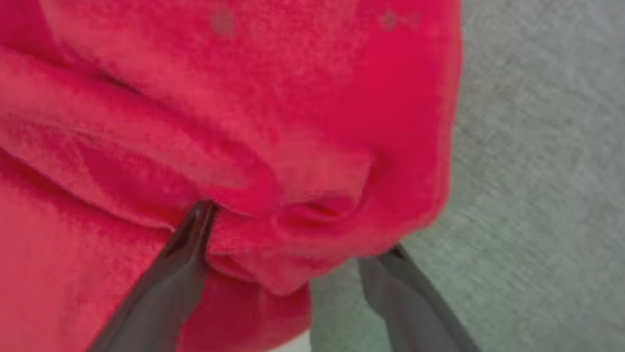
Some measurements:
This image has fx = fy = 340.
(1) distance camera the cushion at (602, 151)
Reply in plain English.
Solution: About 0.095 meters.
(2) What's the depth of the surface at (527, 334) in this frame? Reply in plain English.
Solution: That's 0.096 meters.
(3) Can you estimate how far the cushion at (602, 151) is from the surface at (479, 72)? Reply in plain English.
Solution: 0.040 meters
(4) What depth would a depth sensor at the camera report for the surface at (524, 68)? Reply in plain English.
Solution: 0.093 meters from the camera.
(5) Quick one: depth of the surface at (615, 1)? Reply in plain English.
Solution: About 0.095 meters from the camera.
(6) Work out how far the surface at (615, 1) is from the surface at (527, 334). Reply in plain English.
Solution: It's about 0.092 meters.
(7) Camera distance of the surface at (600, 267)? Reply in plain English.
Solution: Looks like 0.096 meters.
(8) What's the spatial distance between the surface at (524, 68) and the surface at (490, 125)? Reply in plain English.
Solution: Roughly 0.017 meters in a straight line.
